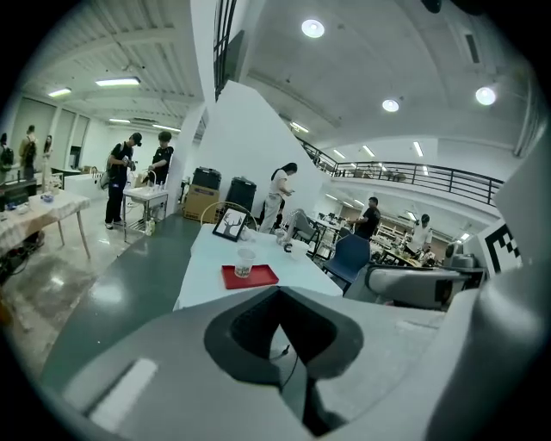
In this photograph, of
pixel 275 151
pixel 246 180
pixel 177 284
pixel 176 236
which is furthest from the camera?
pixel 275 151

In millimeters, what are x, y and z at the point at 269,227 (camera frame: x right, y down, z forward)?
(-133, 98, 2259)

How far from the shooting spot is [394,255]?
5.618 feet

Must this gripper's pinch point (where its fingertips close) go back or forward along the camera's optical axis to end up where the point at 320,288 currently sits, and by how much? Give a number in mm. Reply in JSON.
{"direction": "forward", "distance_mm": 396}

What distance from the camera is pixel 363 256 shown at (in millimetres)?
1326

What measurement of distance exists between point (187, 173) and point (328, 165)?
5224 mm

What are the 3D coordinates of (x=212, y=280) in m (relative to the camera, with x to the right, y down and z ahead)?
(-0.204, 0.184, 0.369)

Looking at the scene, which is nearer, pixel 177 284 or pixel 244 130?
pixel 177 284

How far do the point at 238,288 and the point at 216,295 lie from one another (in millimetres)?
75

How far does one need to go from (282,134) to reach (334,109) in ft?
7.59

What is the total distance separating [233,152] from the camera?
289.2 centimetres

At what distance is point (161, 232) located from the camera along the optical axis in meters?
1.53

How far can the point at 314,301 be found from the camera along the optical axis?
0.252 feet

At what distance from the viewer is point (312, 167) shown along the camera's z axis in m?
3.82

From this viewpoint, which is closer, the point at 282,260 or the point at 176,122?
the point at 282,260

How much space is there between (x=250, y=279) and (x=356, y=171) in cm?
554.9

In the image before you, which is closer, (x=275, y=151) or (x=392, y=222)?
(x=275, y=151)

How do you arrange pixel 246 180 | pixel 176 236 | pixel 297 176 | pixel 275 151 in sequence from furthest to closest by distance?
pixel 297 176
pixel 275 151
pixel 246 180
pixel 176 236

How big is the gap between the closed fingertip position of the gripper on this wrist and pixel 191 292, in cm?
33.2

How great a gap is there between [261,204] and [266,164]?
3.568 ft

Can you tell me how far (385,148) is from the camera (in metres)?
3.28

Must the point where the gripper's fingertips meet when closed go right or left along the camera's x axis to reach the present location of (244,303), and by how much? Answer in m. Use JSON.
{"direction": "left", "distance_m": 0.028}

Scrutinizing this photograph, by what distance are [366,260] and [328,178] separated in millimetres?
4414

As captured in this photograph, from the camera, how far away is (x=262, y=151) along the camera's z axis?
3.12 m

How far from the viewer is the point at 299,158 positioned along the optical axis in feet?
11.72

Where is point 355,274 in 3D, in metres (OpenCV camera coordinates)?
(0.912, 0.600, 1.308)

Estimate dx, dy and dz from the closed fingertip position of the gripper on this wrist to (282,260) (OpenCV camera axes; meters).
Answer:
(0.024, 0.146, 0.549)
